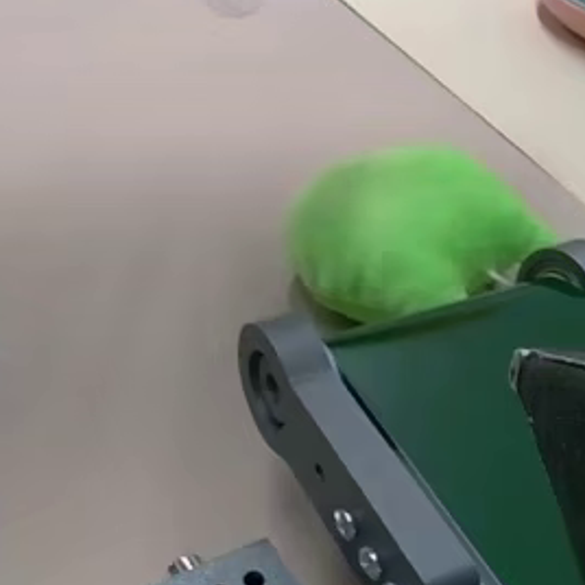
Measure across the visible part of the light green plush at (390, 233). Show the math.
Real size ≈ 9.0 cm
Edges: (294, 260), (519, 198)
Size in the image = sqrt((519 - 294)^2 + (260 - 198)^2) = 233 px
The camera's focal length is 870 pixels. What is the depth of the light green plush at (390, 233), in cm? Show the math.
Depth = focal length * real size / size in the image = 870 * 9.0 / 233 = 33.6 cm
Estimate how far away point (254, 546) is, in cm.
23.2
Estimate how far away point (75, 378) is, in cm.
30.9
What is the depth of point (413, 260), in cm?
31.0
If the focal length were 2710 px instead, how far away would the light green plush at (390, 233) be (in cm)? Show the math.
Depth = focal length * real size / size in the image = 2710 * 9.0 / 233 = 104.7 cm
